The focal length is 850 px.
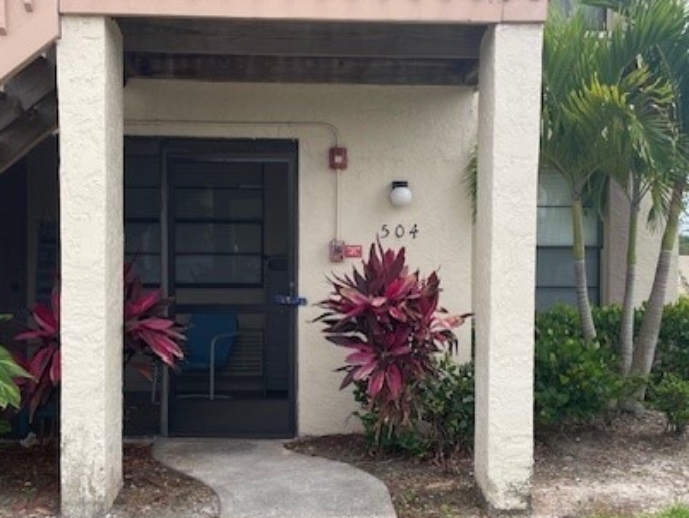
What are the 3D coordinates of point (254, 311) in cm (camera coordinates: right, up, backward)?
(-75, -44, -704)

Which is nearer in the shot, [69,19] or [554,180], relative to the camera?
[69,19]

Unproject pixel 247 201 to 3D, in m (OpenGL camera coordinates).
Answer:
(-0.81, 0.48, -7.10)

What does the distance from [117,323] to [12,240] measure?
131 inches

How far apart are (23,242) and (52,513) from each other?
3640mm

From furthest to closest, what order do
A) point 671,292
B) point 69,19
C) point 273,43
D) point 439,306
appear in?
point 671,292 > point 439,306 > point 273,43 > point 69,19

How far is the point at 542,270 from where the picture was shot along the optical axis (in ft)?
27.6

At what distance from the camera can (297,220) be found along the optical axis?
22.2 feet

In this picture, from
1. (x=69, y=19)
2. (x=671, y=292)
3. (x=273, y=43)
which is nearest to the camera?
(x=69, y=19)

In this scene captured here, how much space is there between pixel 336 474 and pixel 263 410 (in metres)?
1.58

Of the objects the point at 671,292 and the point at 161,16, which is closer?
the point at 161,16

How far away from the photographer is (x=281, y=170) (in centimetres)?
705

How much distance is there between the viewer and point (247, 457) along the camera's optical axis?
6121 mm

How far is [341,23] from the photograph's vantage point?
198 inches

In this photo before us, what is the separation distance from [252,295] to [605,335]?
3116mm

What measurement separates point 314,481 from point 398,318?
120 centimetres

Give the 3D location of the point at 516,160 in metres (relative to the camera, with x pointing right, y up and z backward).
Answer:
(0.99, 0.56, -4.90)

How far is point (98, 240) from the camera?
477 centimetres

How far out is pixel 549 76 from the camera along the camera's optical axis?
6108 mm

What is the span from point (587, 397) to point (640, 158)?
1.75 metres

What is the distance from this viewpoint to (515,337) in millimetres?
4905

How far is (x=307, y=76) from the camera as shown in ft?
21.0

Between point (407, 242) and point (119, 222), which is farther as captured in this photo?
point (407, 242)
